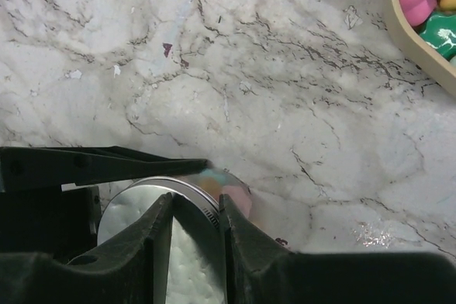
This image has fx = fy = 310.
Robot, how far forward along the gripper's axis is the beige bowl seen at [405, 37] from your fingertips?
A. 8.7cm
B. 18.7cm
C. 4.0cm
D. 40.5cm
C
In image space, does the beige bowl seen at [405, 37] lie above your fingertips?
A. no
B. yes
B
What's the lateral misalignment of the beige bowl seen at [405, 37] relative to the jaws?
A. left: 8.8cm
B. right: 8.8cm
B
